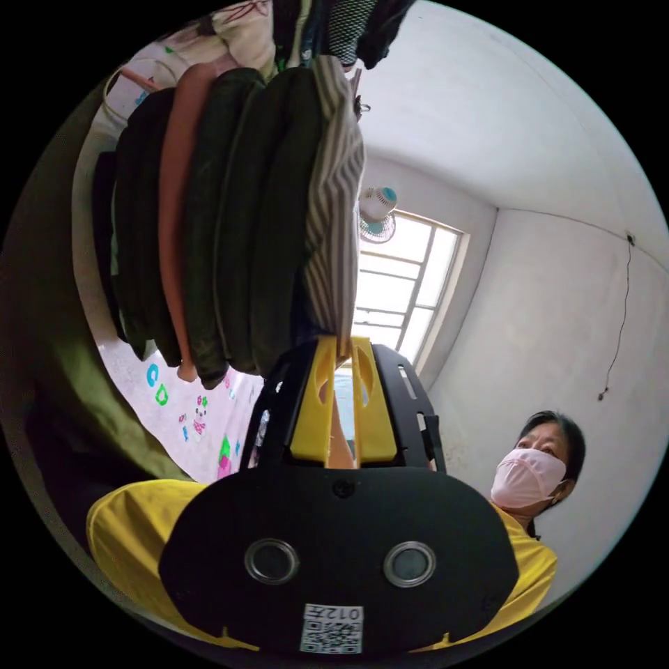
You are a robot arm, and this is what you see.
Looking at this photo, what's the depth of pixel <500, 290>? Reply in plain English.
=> In this image, the depth of pixel <500, 290> is roughly 2.02 metres.
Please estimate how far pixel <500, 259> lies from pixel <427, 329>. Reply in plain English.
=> Taking depth into account, pixel <500, 259> and pixel <427, 329> are 1.57 metres apart.
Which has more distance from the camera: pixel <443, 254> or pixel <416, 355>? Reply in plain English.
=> Checking pixel <416, 355> against pixel <443, 254>, the farther from the camera turns out to be pixel <416, 355>.
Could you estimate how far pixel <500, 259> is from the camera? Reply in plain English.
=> The distance between the lens and pixel <500, 259> is 1.99 metres.
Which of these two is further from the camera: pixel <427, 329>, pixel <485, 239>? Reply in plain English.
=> Given pixel <427, 329> and pixel <485, 239>, the farther one from the lens is pixel <427, 329>.
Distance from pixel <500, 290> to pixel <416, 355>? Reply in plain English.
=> Pixel <416, 355> and pixel <500, 290> are 1.76 metres apart.
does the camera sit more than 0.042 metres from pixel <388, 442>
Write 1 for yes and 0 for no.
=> 1
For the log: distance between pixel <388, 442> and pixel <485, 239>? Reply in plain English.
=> Straight-line distance, pixel <388, 442> to pixel <485, 239>: 3.27 metres.
